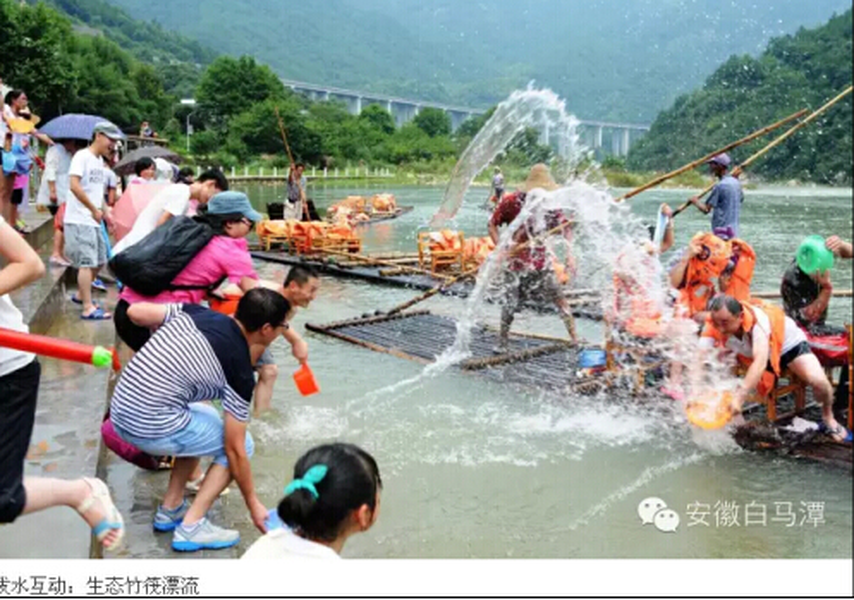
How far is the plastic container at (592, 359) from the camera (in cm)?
585.9
